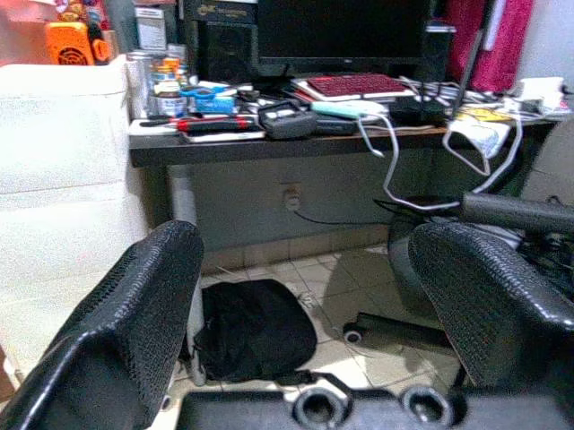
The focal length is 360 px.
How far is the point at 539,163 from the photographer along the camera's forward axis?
0.800m

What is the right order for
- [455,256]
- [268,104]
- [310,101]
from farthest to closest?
[310,101], [268,104], [455,256]

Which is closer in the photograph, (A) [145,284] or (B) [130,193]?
(A) [145,284]

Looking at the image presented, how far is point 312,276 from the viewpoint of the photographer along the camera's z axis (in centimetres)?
129.0

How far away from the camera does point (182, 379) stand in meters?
0.906

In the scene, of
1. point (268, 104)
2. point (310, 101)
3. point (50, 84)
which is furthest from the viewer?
point (310, 101)

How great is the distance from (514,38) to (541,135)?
0.378m

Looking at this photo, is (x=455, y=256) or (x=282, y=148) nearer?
(x=455, y=256)

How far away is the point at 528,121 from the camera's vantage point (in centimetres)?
83.2

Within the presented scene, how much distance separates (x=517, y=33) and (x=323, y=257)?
3.031ft

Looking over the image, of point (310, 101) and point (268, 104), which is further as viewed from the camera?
point (310, 101)

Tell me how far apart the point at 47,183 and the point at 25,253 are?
137mm

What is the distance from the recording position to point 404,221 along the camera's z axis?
883mm

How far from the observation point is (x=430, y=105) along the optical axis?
2.582 ft

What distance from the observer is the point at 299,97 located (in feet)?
2.970

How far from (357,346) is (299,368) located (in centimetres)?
18.8

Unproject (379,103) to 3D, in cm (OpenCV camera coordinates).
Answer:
(21.2, -24.7, 83.4)

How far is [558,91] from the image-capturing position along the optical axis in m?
0.906

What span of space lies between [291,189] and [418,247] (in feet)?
3.733

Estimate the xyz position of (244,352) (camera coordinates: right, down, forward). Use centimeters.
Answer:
(-10.4, 34.4, 88.3)

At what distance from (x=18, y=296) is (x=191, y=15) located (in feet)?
2.253

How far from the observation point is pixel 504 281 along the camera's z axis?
66 mm

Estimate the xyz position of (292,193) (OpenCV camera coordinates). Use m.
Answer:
(0.018, -0.061, 1.235)
